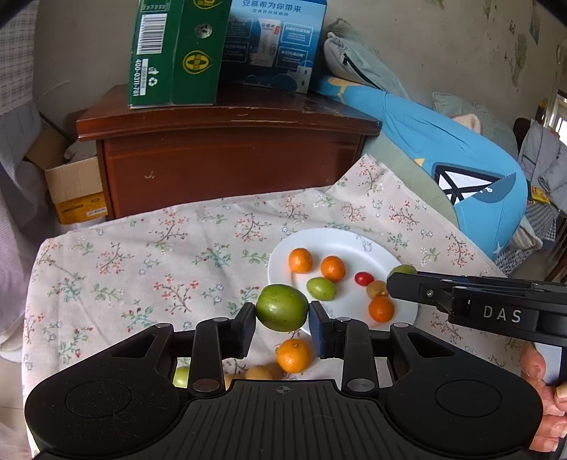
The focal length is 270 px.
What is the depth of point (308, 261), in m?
0.324
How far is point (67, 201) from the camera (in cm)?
38.8
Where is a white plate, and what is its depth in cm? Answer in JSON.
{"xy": [361, 254], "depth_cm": 38.6}
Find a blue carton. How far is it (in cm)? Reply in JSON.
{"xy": [272, 39], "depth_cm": 44.8}
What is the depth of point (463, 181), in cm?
32.1
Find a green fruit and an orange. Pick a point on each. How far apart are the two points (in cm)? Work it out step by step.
Green fruit: at (282, 307), depth ≈ 14.8 cm
Orange: at (294, 355), depth ≈ 22.9 cm
Gap in the image plane ≈ 6.7 cm
Depth gap = 22.9 − 14.8 = 8.1 cm
Straight-line distance = √(gap in the image plane² + depth gap²) = √(6.7² + 8.1²) = 10.5 cm
